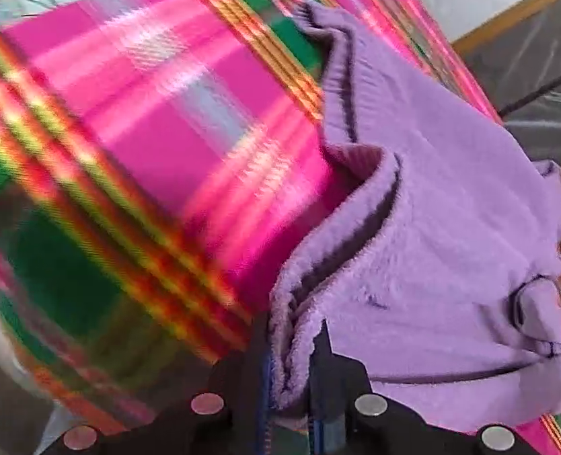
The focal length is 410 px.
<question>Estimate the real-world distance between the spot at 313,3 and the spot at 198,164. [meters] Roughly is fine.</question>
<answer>My estimate is 0.18 meters.</answer>
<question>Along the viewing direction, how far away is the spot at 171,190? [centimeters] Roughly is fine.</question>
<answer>Somewhere near 14 centimeters.</answer>
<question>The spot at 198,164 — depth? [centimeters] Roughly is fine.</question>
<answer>I'd estimate 15 centimeters.</answer>
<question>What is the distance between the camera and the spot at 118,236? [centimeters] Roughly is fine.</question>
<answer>12 centimeters, roughly.</answer>
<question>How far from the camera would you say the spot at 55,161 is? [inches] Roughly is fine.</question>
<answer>Its depth is about 5 inches.</answer>
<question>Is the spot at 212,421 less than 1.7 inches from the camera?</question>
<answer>no</answer>
